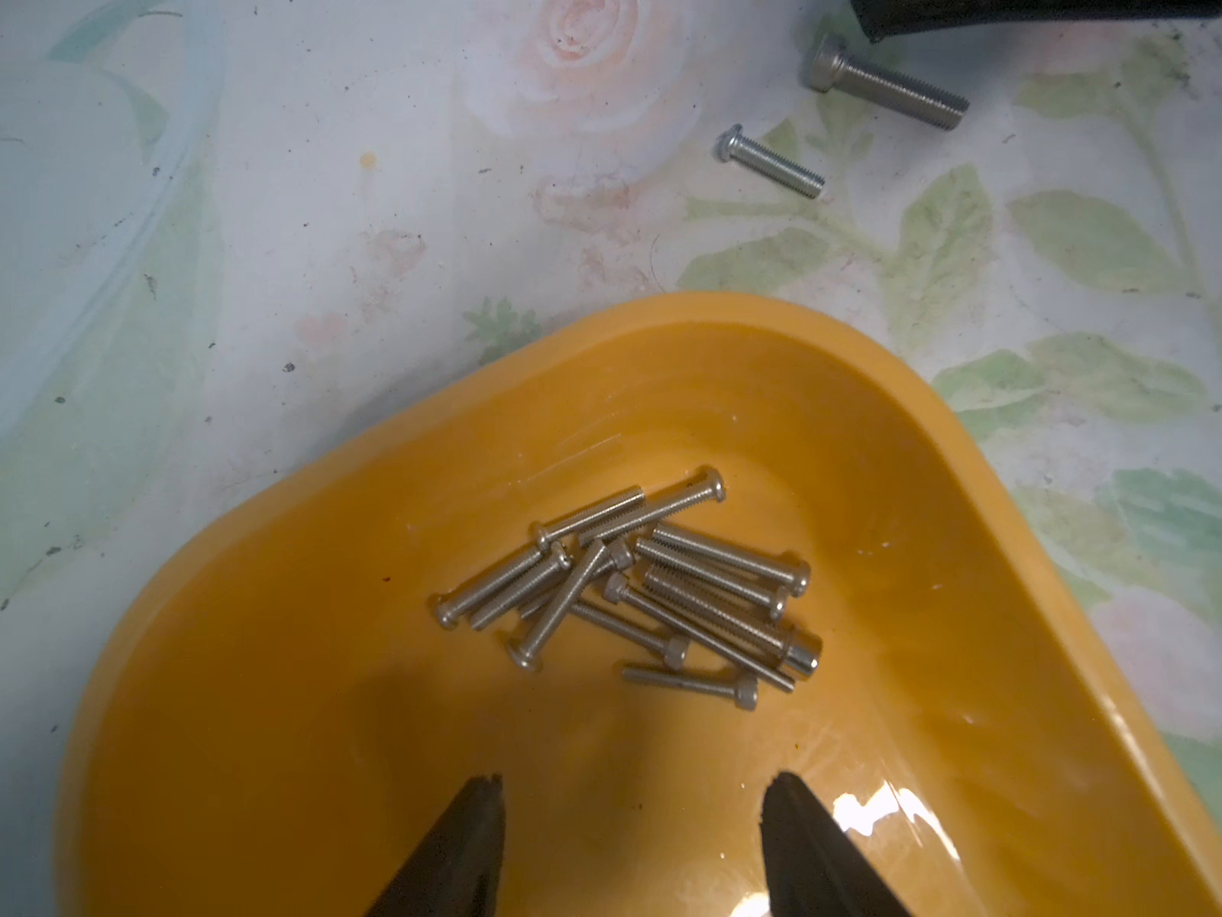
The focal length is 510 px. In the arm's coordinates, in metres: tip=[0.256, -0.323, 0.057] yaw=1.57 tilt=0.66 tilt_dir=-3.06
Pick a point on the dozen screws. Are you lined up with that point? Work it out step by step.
Dozen screws: pixel (628, 588)
Spot straight below the gripper: (641, 724)
Offset right in the picture: about -0.003 m
Offset up in the picture: about 0.034 m
Picture right, in the arm's axes = (cos(yaw), sin(yaw)) = (cos(1.57), sin(1.57)) = (0.001, 1.000)
Picture up, in the arm's axes = (-sin(yaw), cos(yaw)) = (-1.000, 0.001)
Move = offset right * picture right + offset up * picture up = -0.003 * (0.001, 1.000) + 0.034 * (-1.000, 0.001) = (-0.034, -0.003) m
New position = tip + move = (0.256, -0.323) + (-0.034, -0.003) = (0.222, -0.326) m
Distance to move = sqrt((-0.034)^2 + (-0.003)^2) = 0.034 m
Lined up (within 0.02 m)? 0.034 >= 0.02, so no
